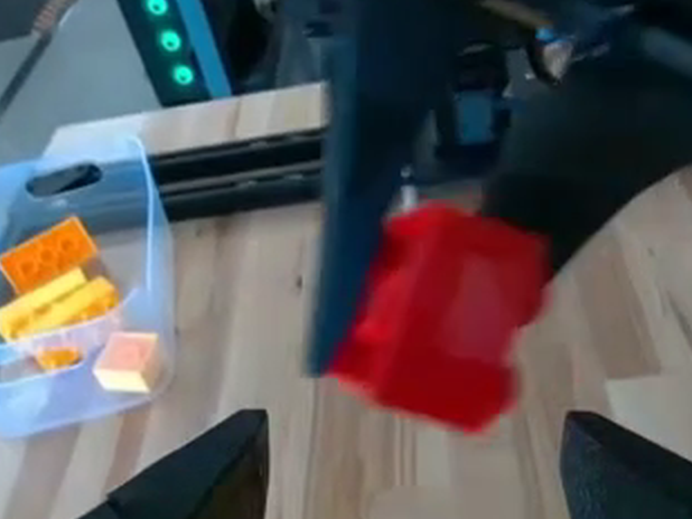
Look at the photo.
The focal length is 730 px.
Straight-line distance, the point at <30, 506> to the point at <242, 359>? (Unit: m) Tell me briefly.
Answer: The 3D distance between the point at <30, 506> and the point at <242, 359> comes to 0.149m.
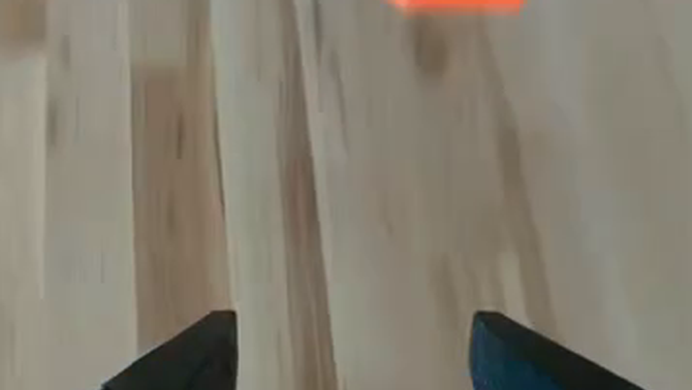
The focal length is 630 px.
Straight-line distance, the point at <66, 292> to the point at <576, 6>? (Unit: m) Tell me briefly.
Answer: The 3D distance between the point at <66, 292> and the point at <576, 6> comes to 0.291m.
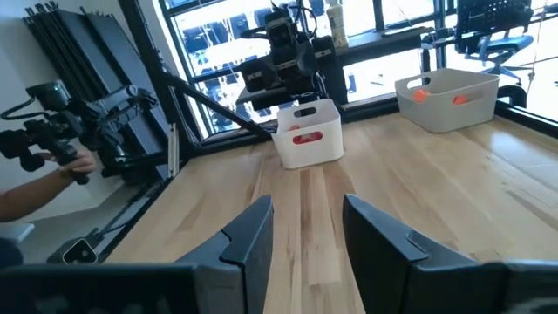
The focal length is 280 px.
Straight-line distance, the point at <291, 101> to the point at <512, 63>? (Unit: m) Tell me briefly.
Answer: The 3D distance between the point at <291, 101> and the point at <512, 63> comes to 3.561m.
